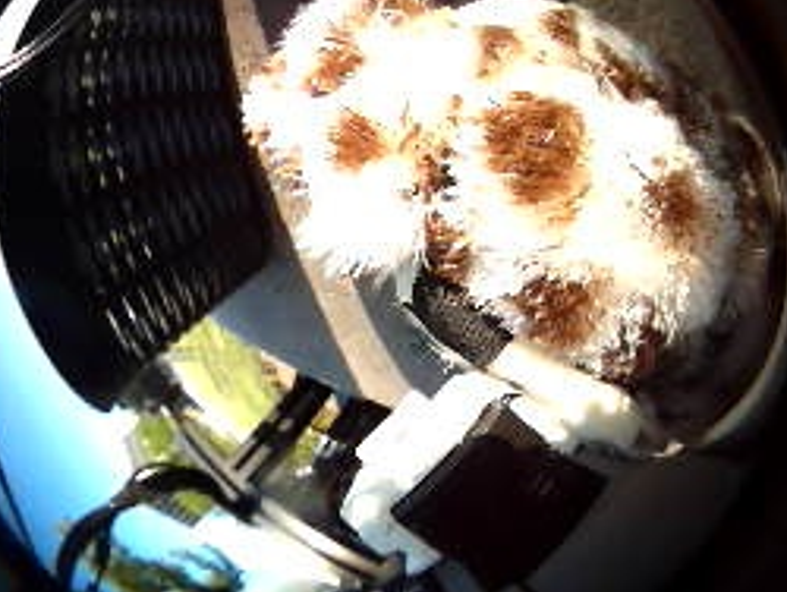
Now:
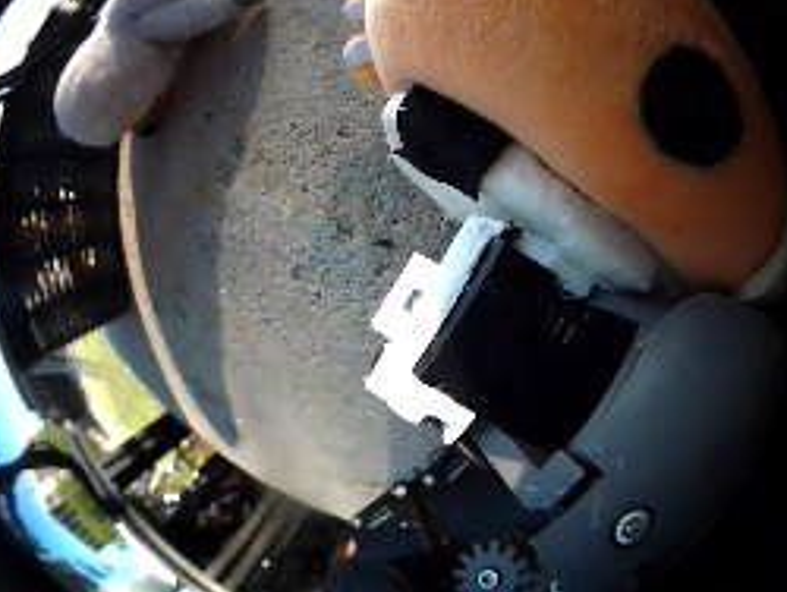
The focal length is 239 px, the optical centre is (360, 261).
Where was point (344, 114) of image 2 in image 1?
moved
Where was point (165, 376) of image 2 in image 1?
[339, 340]
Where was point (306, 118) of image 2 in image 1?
moved
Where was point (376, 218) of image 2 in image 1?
moved
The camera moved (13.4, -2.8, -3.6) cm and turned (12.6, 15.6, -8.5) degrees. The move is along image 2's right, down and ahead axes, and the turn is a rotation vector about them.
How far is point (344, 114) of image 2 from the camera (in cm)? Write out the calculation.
In image 1: it moved, so can't triangulate
Depth ≈ 8.3 cm
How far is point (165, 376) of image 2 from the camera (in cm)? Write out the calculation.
In image 1: (339, 340)
Lens distortion: too large to triangulate
Depth ≈ 19.6 cm
